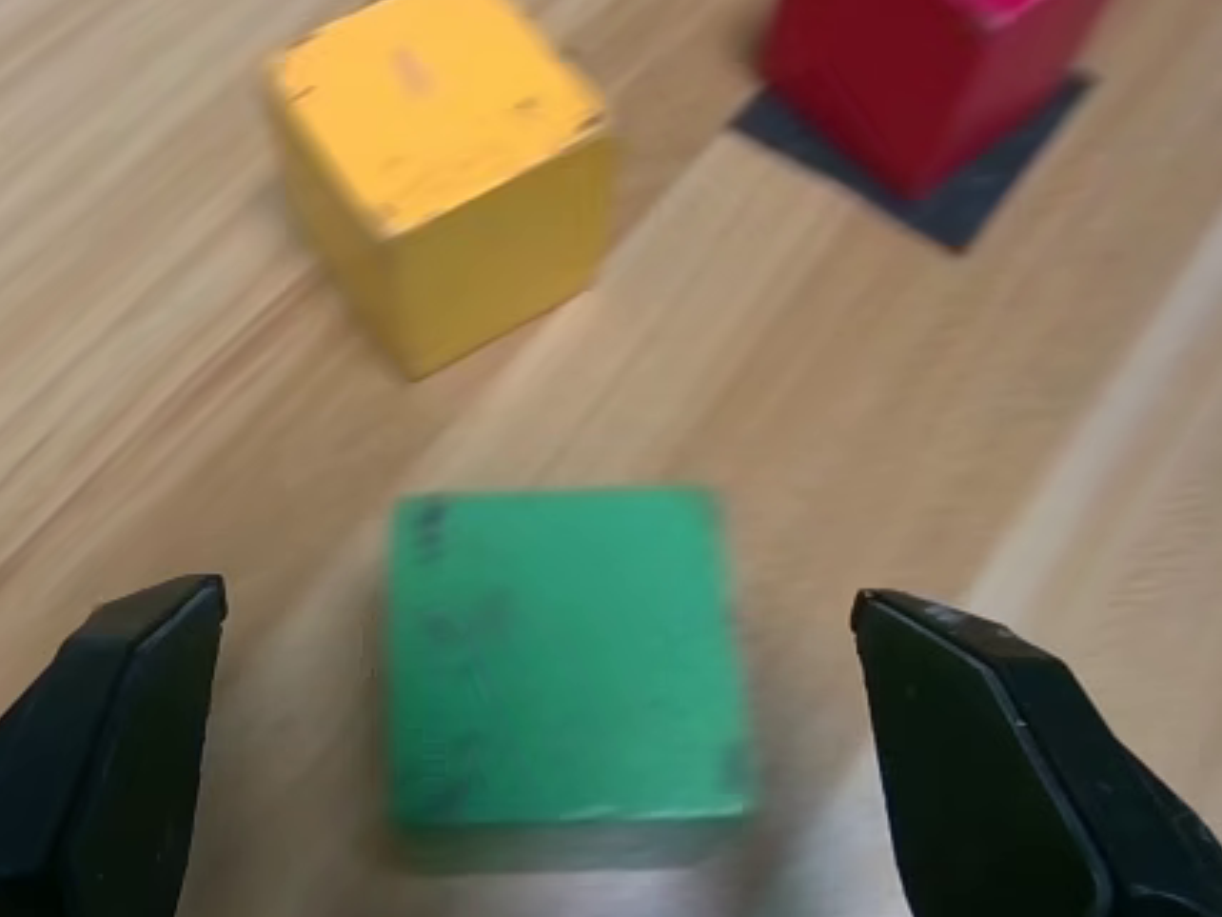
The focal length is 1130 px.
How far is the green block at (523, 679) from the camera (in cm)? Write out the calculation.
Real size ≈ 3.9 cm
Edges: (385, 683), (745, 674)
Apparent size = √((745 - 385)² + (683 - 674)²) = 360 px
Distance from the camera = focal length · real size / apparent size = 1130 · 3.9 / 360 = 12.2 cm
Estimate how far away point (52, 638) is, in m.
0.17
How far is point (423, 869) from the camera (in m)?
0.15
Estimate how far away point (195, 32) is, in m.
0.22
